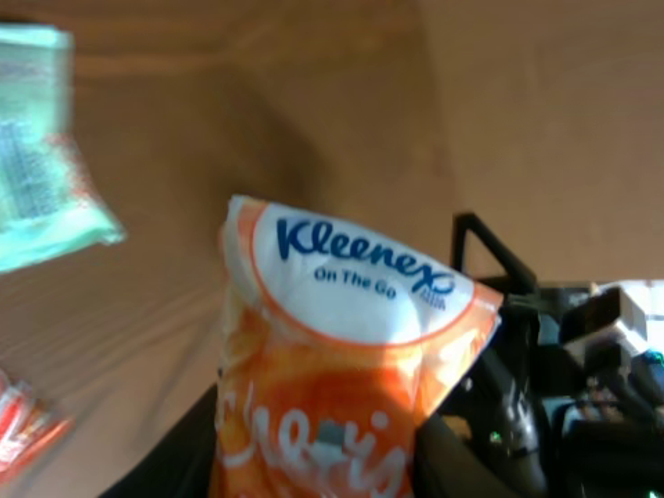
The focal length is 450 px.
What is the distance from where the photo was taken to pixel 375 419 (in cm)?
7.2

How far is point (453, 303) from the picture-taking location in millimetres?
80

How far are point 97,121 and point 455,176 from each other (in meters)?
0.64

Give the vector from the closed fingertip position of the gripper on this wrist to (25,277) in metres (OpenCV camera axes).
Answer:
(-0.168, -0.018, 0.149)

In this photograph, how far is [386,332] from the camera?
76mm

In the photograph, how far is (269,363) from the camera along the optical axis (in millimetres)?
74

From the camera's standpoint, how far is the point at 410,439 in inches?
2.73

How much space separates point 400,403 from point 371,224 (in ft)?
1.67

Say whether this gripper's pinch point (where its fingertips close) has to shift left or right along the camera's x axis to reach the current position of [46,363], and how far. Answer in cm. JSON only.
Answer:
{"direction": "left", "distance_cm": 16.0}

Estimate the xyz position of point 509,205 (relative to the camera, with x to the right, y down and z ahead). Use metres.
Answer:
(0.295, -0.073, 0.771)

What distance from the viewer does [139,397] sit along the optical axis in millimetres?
298

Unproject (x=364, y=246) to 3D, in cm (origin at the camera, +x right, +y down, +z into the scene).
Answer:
(0.6, 0.0, 8.2)

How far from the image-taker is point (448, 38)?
0.72 metres

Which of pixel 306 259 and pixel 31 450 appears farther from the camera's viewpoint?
pixel 31 450

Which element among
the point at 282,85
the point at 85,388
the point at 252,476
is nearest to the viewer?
the point at 252,476

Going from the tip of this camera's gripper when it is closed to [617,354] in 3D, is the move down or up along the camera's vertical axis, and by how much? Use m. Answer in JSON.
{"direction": "down", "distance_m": 0.028}

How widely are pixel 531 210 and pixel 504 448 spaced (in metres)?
0.56

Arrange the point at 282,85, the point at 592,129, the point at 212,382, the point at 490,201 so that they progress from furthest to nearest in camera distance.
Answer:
the point at 490,201 > the point at 592,129 > the point at 282,85 > the point at 212,382

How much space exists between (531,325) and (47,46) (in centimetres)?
34.5

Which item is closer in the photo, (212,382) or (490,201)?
(212,382)

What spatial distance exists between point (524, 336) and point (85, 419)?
0.28 m

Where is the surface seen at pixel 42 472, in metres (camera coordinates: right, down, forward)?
(-0.167, 0.128, 0.244)

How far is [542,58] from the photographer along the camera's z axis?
67.3 cm

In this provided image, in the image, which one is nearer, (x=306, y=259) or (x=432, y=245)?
(x=306, y=259)

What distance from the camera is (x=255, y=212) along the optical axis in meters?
0.08

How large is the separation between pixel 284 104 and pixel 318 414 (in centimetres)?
41.8

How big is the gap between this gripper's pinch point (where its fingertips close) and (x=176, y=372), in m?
0.26
